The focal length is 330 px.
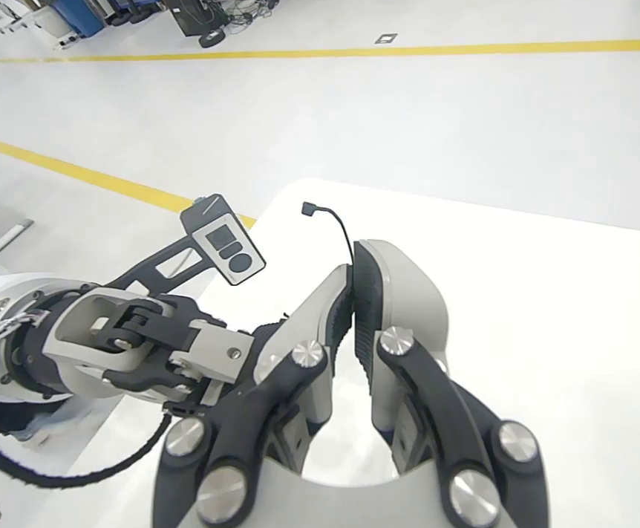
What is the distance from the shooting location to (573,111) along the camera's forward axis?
1.305 meters

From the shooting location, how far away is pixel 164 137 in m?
2.363

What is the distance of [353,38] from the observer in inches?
91.97

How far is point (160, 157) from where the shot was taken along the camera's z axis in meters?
2.214

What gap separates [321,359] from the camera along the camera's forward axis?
0.085m

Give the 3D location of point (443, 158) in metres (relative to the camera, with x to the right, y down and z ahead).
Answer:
(0.556, -0.469, 1.414)

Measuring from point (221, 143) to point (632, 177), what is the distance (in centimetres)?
202.7

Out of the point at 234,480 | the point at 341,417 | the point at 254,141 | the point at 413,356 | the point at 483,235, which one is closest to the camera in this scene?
the point at 234,480

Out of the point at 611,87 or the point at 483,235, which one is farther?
the point at 611,87

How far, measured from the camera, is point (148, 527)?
13.04 inches

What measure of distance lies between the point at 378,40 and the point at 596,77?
137.0 centimetres

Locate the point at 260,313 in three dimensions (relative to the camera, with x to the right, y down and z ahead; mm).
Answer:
(-73, 62, 431)

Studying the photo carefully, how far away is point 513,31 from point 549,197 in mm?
1273

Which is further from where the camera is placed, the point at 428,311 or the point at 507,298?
the point at 507,298

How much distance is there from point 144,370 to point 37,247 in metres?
2.412

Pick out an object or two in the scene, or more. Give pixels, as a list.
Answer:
- black zip tie [309, 209]

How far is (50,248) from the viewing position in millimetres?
1996

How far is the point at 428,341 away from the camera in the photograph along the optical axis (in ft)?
0.313
